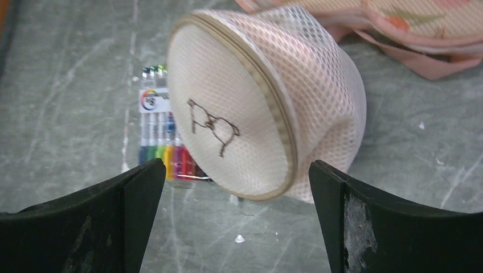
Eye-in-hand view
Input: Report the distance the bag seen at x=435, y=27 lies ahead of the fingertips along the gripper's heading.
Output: 12.4 centimetres
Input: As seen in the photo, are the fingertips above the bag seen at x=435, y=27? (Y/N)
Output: N
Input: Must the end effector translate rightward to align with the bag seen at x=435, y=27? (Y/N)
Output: Y
